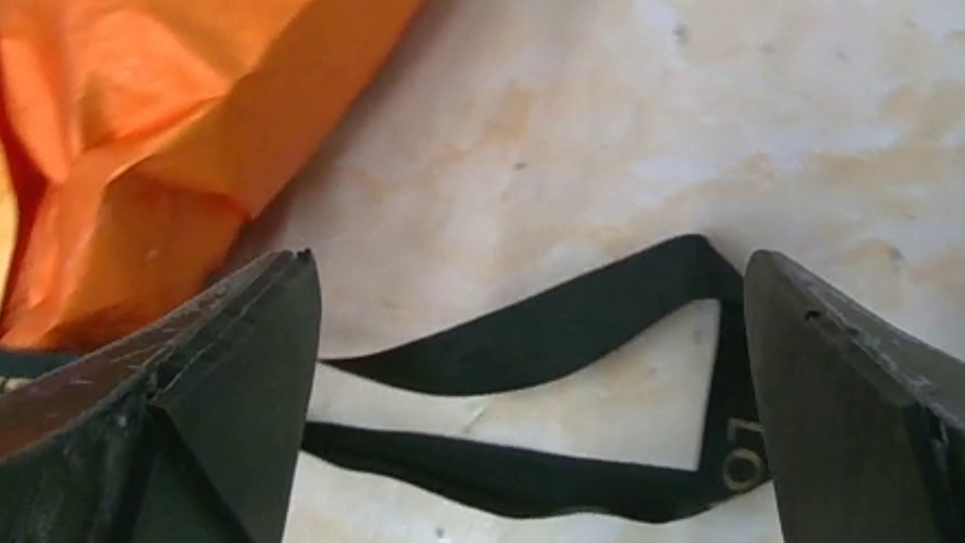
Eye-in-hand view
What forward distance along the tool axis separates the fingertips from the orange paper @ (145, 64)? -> 8.8 centimetres more.
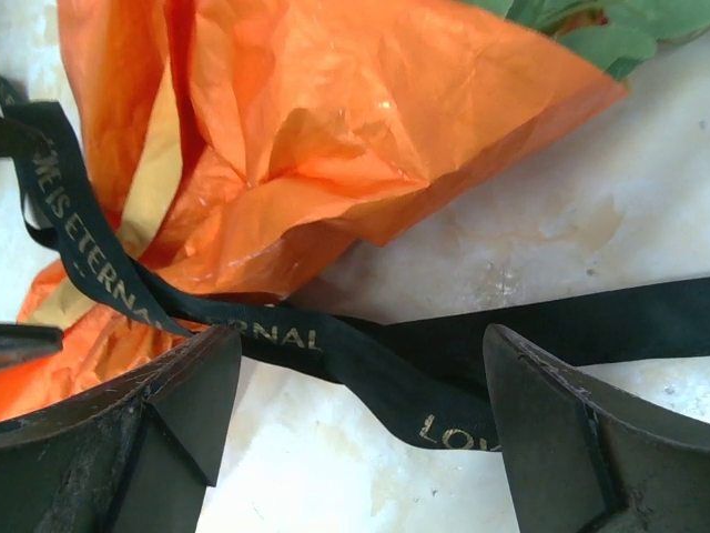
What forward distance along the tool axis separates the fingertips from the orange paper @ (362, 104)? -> 2.6 centimetres more.
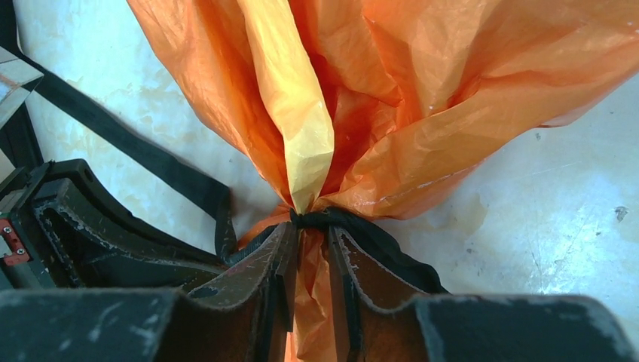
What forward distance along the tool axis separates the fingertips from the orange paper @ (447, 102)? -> 0.7 centimetres more.
